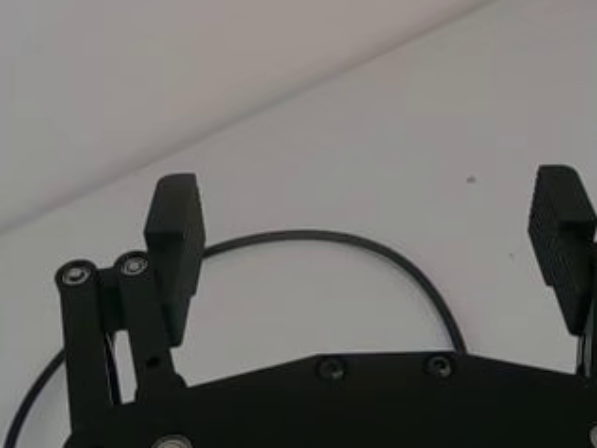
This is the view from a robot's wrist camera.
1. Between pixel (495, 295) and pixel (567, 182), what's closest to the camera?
That's pixel (567, 182).
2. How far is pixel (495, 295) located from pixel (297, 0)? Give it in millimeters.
Around 237 mm.
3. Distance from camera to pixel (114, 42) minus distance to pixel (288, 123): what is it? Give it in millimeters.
Around -67 mm, I think.
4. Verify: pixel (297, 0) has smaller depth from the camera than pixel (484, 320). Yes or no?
No
